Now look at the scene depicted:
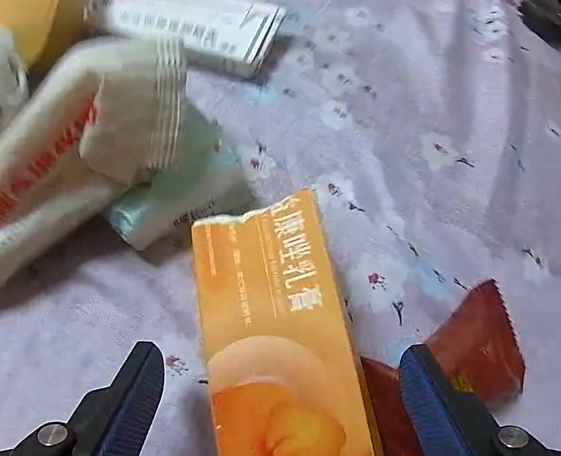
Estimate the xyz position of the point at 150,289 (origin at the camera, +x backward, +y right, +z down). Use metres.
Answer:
(-0.152, -0.048, 0.023)

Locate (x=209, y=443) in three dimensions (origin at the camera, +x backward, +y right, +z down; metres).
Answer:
(-0.131, -0.024, 0.073)

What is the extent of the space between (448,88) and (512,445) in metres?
0.214

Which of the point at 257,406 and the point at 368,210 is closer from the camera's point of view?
the point at 257,406

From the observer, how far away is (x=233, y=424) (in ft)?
0.375

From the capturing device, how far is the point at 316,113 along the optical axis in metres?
0.204

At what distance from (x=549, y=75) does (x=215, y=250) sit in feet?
0.994

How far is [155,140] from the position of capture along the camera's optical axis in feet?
0.436

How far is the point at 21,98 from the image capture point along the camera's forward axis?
13.8cm

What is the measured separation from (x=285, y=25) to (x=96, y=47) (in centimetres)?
14.5

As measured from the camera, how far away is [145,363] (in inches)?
3.97

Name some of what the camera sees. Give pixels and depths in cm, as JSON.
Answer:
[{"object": "dark red wrapper", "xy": [469, 349], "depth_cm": 13.2}, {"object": "orange box", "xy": [288, 356], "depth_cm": 11.4}]

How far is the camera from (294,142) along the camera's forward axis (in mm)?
194

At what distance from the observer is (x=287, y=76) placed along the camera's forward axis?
0.213 metres

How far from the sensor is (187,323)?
149mm

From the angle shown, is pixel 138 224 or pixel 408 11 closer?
pixel 138 224

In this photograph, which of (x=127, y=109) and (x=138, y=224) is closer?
(x=127, y=109)

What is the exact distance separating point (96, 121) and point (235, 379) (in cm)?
8.8
